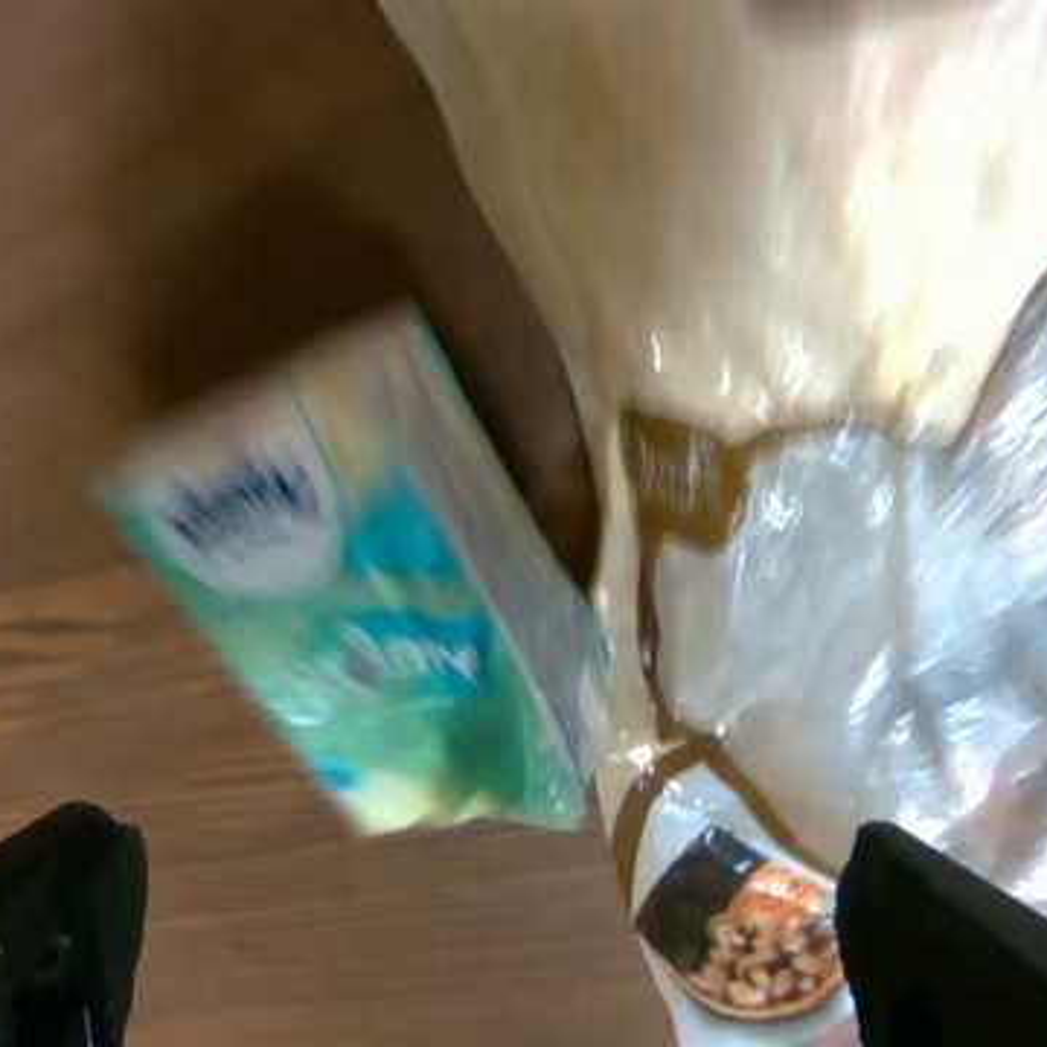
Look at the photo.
The real width of the teal packet seen at (318, 510) is roughly 52 millimeters.
